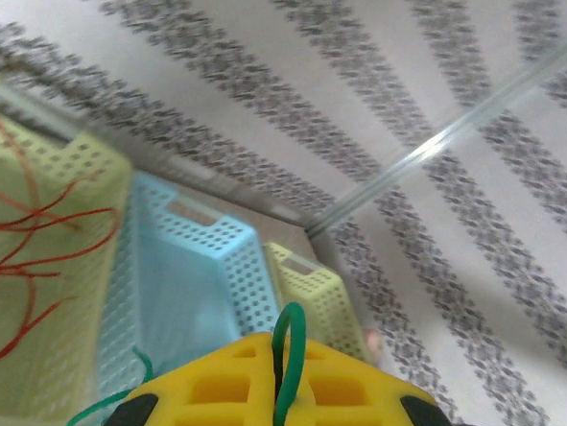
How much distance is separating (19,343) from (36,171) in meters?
0.192

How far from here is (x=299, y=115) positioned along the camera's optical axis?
653mm

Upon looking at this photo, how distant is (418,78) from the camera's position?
68.6 centimetres

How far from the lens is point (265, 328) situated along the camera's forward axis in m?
0.485

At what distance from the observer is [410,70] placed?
0.661 meters

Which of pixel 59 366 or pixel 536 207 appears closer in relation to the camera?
pixel 59 366

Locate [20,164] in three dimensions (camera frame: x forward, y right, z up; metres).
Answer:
(0.398, -0.284, 0.052)

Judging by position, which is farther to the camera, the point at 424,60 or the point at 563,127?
the point at 563,127

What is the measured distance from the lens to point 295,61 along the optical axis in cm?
55.8

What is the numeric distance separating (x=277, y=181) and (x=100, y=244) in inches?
19.04

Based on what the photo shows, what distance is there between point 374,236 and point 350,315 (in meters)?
0.285

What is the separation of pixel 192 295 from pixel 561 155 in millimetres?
713

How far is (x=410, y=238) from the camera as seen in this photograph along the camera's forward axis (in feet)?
2.789

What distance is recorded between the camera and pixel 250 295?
0.521 meters

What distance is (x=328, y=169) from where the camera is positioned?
81.7 centimetres

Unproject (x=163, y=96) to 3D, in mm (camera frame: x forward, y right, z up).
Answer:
(519, -166, 161)

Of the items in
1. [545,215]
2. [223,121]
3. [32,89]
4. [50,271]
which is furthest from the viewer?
[545,215]
